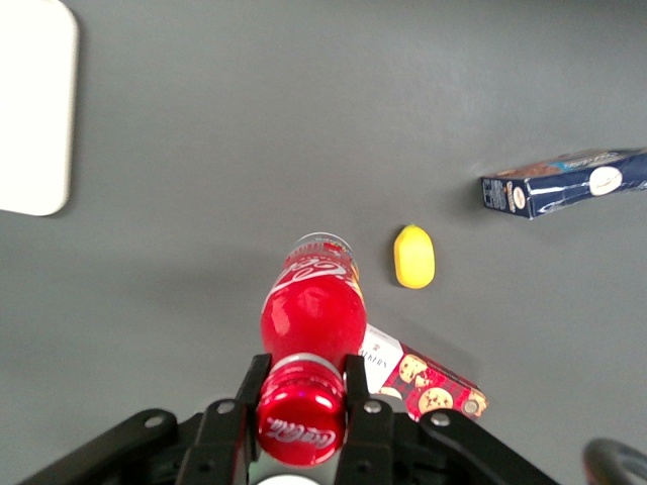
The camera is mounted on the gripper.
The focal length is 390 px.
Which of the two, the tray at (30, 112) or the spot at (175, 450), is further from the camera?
It would be the tray at (30, 112).

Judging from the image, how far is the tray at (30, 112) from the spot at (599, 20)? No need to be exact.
About 73 cm apart.

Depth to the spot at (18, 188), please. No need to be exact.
About 50 cm.

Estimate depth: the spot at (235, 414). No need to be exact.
Roughly 11 cm.

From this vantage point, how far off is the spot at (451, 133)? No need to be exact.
Somewhere near 51 cm.

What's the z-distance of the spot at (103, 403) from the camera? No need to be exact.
Maybe 56 cm.

